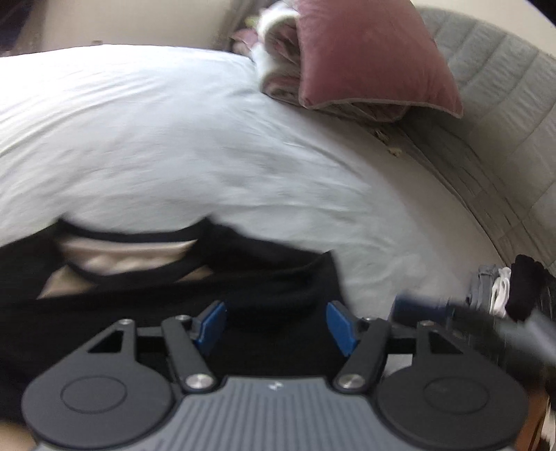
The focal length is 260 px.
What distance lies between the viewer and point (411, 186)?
1.627ft

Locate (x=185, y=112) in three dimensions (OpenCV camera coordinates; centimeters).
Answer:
(-16.1, -23.6, 40.0)

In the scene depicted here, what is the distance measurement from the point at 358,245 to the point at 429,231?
0.629 feet

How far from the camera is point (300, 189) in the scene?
0.344m

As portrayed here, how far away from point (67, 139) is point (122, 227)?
0.209 metres

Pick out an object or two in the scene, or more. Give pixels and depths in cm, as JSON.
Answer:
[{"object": "dark pink pillow", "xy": [368, 59], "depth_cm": 42.1}, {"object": "black garment", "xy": [278, 288], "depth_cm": 22.7}, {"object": "white bed sheet", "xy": [173, 138], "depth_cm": 33.3}]

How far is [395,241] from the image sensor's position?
1.133ft

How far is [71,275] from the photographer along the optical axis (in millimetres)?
159

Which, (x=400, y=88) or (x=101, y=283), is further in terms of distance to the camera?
(x=400, y=88)

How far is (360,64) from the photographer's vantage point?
433 mm

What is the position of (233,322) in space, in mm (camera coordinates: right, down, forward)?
(-32, 58, 190)

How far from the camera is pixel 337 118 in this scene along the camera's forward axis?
0.653m

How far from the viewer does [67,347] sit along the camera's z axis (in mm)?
126

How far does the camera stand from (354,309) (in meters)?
0.245

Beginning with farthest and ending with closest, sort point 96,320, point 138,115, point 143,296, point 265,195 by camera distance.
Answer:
point 138,115 > point 265,195 > point 143,296 > point 96,320

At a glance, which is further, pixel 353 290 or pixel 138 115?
pixel 138 115

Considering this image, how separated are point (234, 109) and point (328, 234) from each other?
0.341 m

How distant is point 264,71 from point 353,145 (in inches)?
13.68
